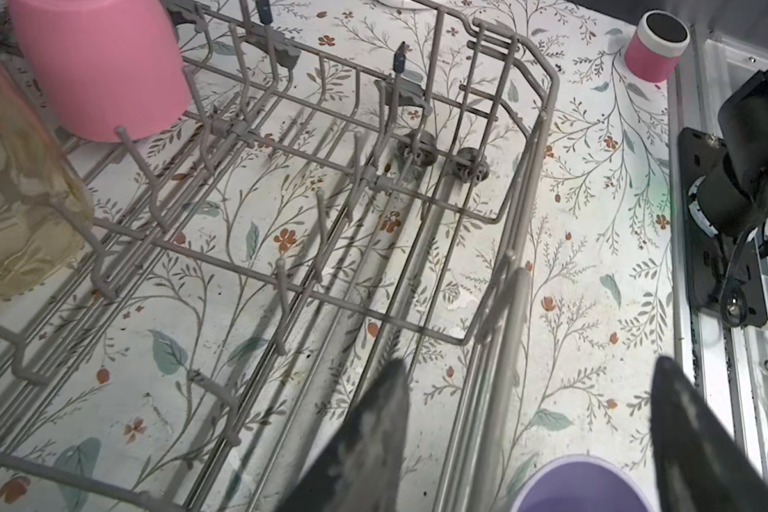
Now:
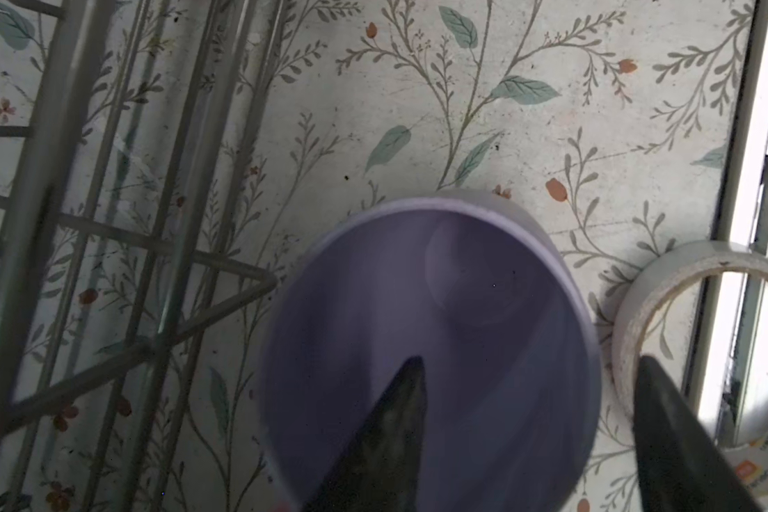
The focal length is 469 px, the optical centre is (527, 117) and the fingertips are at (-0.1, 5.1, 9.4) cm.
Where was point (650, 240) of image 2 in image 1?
out of view
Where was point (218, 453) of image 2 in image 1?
out of view
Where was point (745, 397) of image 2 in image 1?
out of view
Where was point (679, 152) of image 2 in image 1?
[650, 469]
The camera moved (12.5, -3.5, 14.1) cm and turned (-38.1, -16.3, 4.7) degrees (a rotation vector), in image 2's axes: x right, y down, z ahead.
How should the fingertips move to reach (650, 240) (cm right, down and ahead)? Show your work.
Match in image 1: out of view, so can't triangulate
Estimated depth ~ 20.9 cm
Right of the camera ~ 5.5 cm
Down from the camera ~ 5.1 cm
Offset = (right, down, depth) - fingertips = (5.5, 5.1, 20.9) - (-0.1, 5.1, 9.4) = (5.6, 0.0, 11.5) cm
Between the fingers? no
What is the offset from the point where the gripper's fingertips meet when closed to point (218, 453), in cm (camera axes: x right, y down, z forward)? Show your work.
Match in image 1: out of view, so can't triangulate
Estimated depth ~ 20.9 cm
Right of the camera ~ -13.9 cm
Down from the camera ~ 14.1 cm
Offset = (right, down, depth) - fingertips = (-13.9, 14.1, 20.9) - (-0.1, 5.1, 9.4) = (-13.8, 9.0, 11.5) cm
Between the fingers? no
